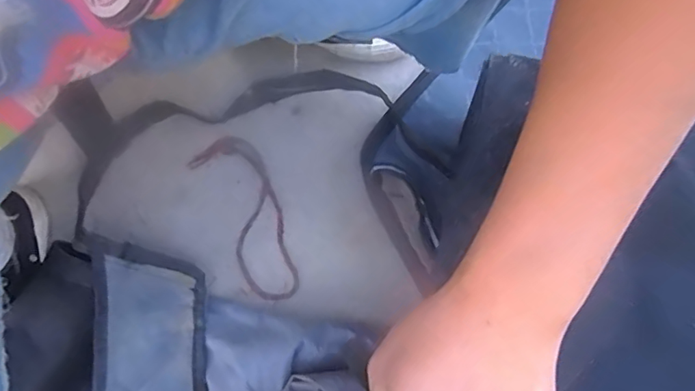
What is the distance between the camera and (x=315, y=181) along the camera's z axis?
57.2cm

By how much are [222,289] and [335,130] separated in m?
0.22

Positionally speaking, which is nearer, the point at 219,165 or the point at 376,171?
the point at 376,171

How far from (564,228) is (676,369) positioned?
10.14 inches

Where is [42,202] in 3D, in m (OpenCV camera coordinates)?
(-0.330, 0.008, 0.545)

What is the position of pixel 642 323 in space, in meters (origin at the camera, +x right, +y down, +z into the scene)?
(0.228, 0.099, 0.389)

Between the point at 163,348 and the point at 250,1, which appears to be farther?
the point at 163,348

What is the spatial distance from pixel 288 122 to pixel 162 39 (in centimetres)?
24.0

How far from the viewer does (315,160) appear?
0.58 m

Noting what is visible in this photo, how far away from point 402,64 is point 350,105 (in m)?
0.08

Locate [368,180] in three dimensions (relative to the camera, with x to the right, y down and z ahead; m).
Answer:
(0.021, -0.015, 0.517)

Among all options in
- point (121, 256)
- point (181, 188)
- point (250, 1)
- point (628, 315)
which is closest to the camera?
point (250, 1)

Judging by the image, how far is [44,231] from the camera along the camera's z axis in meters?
0.54

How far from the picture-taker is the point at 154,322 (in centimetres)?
49.9

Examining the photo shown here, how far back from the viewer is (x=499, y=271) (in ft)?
0.72

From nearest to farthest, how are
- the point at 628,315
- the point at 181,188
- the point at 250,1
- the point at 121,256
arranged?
the point at 250,1
the point at 628,315
the point at 121,256
the point at 181,188

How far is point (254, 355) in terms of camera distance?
0.47 meters

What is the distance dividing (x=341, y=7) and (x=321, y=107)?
1.100 feet

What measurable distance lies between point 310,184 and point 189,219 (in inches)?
5.53

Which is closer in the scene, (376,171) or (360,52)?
(376,171)

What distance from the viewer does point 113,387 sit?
47.4 centimetres

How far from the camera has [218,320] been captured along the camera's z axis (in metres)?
0.51

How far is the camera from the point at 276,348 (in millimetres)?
471
